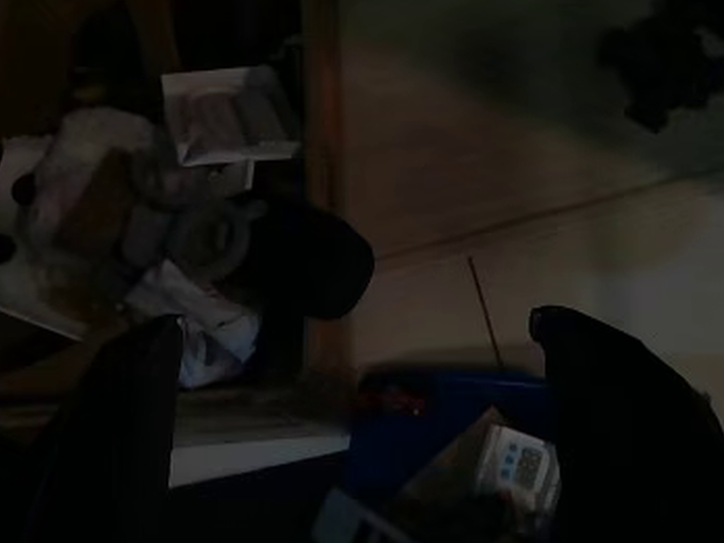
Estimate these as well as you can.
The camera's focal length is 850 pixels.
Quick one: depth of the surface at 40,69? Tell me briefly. About 0.775 m from the camera.
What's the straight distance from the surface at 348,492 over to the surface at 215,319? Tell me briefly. The distance is about 0.189 m.
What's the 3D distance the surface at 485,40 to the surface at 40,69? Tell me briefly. Just about 0.424 m.
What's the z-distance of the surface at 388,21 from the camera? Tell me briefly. Approximately 0.832 m.
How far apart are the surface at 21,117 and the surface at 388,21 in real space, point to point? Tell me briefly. approx 0.362 m
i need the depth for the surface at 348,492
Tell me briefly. 0.677 m, roughly.
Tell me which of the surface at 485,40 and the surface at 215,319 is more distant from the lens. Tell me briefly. The surface at 485,40, I'd say.
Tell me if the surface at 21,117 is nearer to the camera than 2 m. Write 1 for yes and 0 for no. 1
